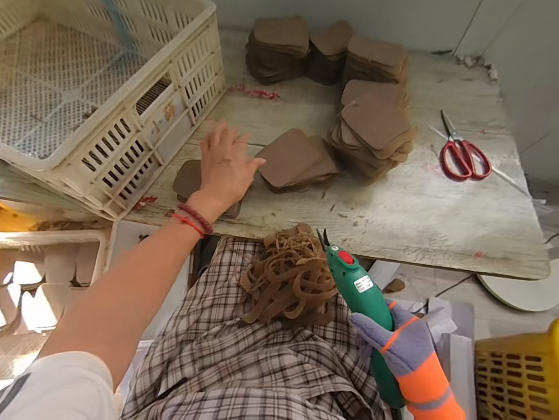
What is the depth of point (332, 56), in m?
0.60
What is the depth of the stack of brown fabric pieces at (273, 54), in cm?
62.7
